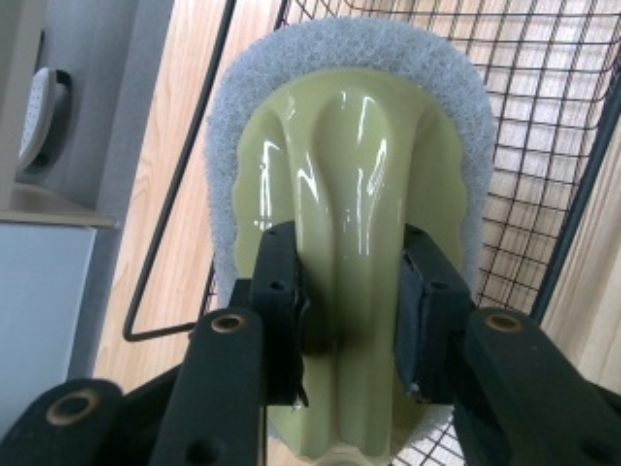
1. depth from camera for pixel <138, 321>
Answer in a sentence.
Measured from the camera, pixel <138, 321> is 37.4cm away.
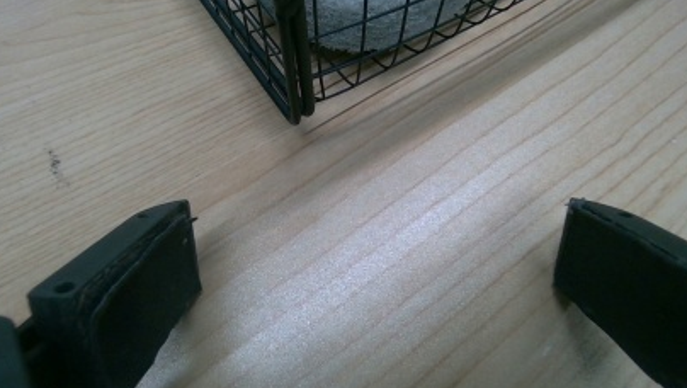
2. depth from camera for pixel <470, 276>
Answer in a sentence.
Measured from the camera, pixel <470, 276> is 9.8cm away.
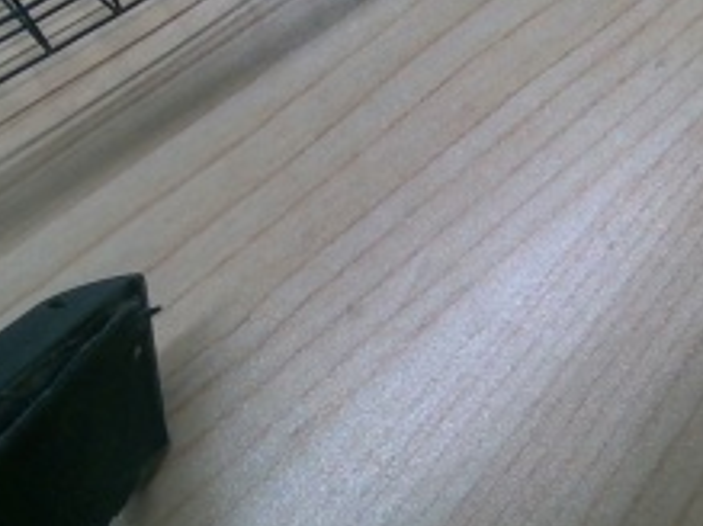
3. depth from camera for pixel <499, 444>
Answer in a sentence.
Measured from the camera, pixel <499, 444> is 9.3cm away.
